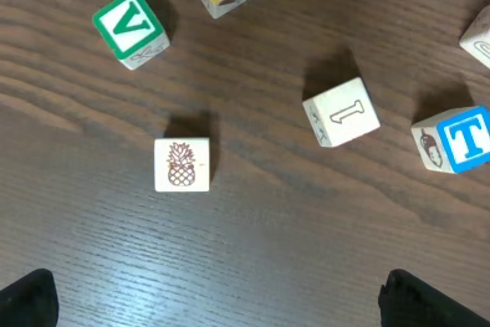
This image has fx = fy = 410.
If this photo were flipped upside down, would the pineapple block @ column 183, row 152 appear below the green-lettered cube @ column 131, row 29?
No.

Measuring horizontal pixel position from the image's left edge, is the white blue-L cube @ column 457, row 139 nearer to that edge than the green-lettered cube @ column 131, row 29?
No.

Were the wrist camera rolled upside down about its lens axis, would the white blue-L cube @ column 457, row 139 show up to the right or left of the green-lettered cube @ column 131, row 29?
Left.

